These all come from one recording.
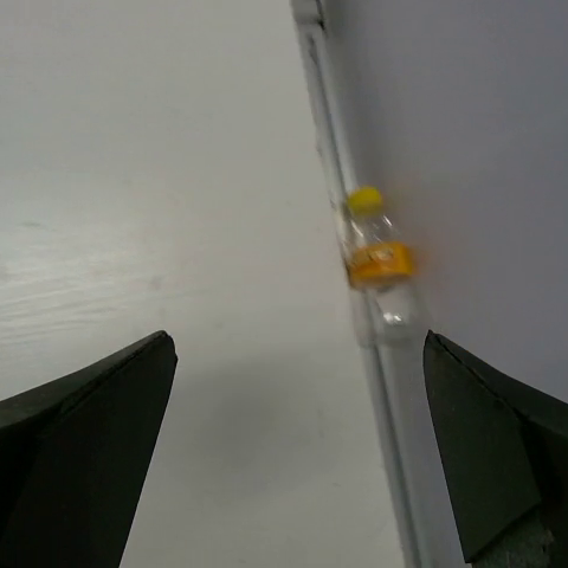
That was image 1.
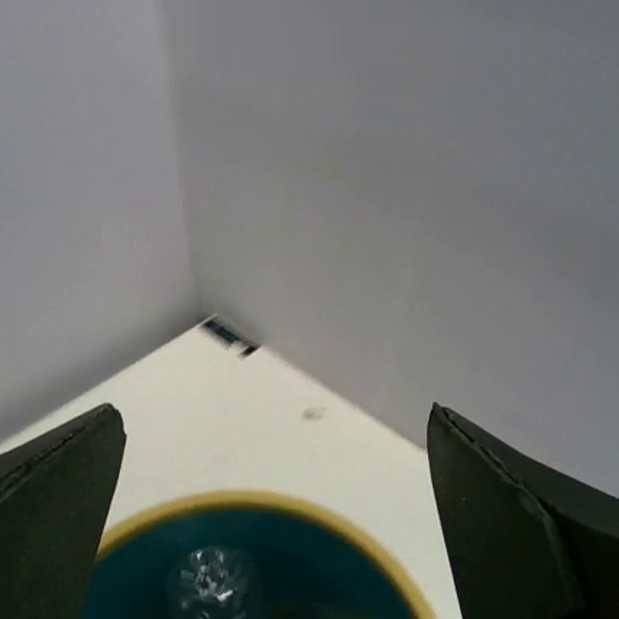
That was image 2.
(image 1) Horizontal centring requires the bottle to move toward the left.
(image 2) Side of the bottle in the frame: left.
